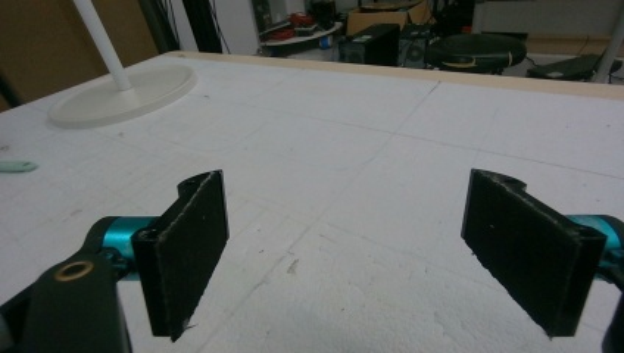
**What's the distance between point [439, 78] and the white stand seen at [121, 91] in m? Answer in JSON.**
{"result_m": 0.451}

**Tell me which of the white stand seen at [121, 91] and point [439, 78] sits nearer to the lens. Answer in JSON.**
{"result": "point [439, 78]"}

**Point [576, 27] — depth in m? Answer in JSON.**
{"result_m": 1.449}

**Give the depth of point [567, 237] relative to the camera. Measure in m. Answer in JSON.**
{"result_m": 0.064}

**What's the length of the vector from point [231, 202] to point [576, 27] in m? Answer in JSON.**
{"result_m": 1.883}

